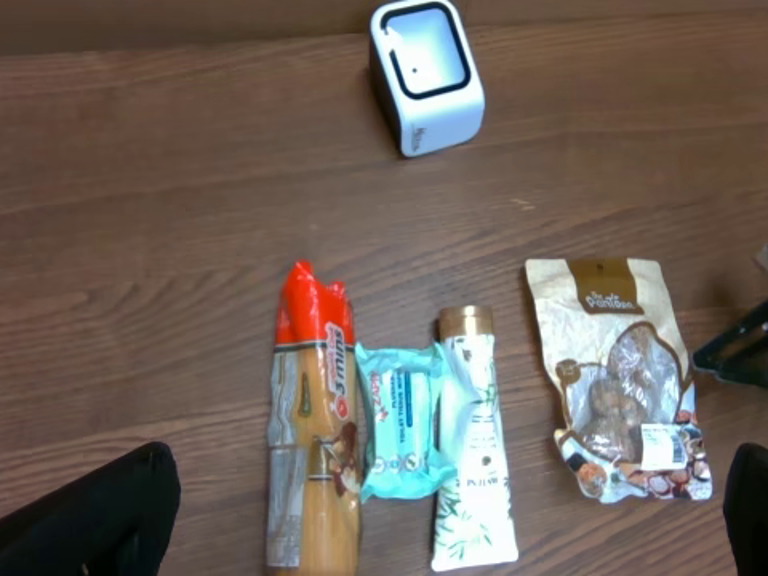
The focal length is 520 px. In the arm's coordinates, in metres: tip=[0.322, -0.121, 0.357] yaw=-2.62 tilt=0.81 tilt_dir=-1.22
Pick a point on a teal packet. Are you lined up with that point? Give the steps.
Teal packet: at (404, 375)
Spot straight below the gripper: (362, 471)
Error right in the image ≈ 0.029 m
Error up in the image ≈ 0.077 m
Image right, in the arm's axes = (cos(yaw), sin(yaw)) = (cos(-2.62), sin(-2.62)) = (-0.867, -0.498)
Image up, in the arm's axes = (-sin(yaw), cos(yaw)) = (0.498, -0.867)
Move = error right · image right + error up · image up = 0.029 · (-0.867, -0.498) + 0.077 · (0.498, -0.867) = (0.013, -0.081) m
Goal = tip + move = (0.322, -0.121) + (0.013, -0.081) = (0.335, -0.202) m
Distance to move = √(0.013² + (-0.081)²) = 0.082 m
Lined up (within 0.02 m)? 0.082 ≥ 0.02, so no
